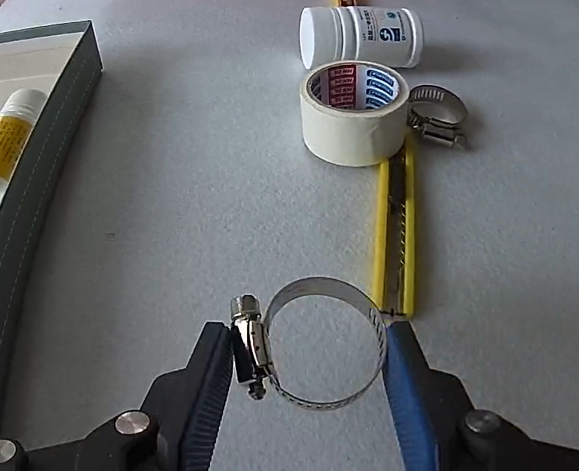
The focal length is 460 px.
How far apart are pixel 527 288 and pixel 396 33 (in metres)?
0.158

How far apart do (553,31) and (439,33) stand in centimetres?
13.5

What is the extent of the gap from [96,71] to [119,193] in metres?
0.097

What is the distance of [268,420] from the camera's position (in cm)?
15.0

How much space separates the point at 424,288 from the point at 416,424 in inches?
4.22

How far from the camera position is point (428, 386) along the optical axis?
89 millimetres

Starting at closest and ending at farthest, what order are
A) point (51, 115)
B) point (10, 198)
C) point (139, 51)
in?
1. point (10, 198)
2. point (51, 115)
3. point (139, 51)

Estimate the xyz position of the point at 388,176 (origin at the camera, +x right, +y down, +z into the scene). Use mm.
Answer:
(46, -27, 207)

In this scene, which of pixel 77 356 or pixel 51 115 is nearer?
pixel 77 356

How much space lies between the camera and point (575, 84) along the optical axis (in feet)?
0.936

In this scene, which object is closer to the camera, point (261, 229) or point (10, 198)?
point (10, 198)

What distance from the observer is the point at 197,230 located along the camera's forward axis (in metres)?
0.194

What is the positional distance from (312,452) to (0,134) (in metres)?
0.180

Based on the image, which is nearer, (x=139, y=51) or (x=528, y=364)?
(x=528, y=364)

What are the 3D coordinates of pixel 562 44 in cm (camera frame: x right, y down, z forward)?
(23.8, -16.5, 32.2)

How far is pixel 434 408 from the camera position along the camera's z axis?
82 mm

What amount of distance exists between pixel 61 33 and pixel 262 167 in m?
0.152

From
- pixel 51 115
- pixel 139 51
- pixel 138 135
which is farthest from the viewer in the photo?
pixel 139 51

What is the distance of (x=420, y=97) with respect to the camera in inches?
9.32

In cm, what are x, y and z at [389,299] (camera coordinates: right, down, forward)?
(3.8, 2.5, 17.2)

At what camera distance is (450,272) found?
18.8 cm

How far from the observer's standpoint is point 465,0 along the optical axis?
34.6 centimetres

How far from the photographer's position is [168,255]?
18.6cm
